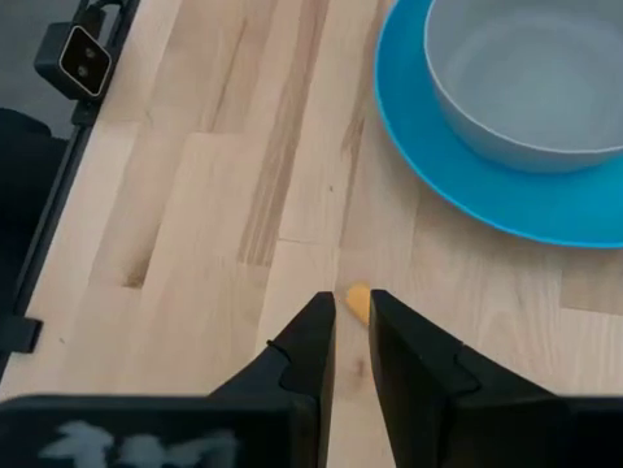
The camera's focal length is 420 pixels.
Q: Estimate the camera's range to pixel (240, 57). [meters] Answer in a sentence.
A: The image puts pixel (240, 57) at a depth of 0.352m.
Q: Find which of pixel (152, 165) and pixel (310, 265) lies farther from the camera. Answer in a sentence.
A: Of pixel (152, 165) and pixel (310, 265), the one farther from the camera is pixel (152, 165).
Q: i need the depth for pixel (406, 350)
[meters] Answer in a sentence.
A: Seen from the camera, pixel (406, 350) lies at a depth of 0.074m.
Q: Of pixel (525, 317) and pixel (16, 47), which has the smaller depth? Answer in a sentence.
A: Between pixel (525, 317) and pixel (16, 47), the lens is nearest to pixel (525, 317).
Q: Report the depth value at pixel (199, 354). [meters] Answer in a sentence.
A: Pixel (199, 354) sits 0.278m from the camera.
Q: Estimate how far pixel (310, 265) lies from pixel (16, 47) in the physical scene. [meters] Answer in a sentence.
A: Pixel (16, 47) and pixel (310, 265) sit about 1.898m from each other.
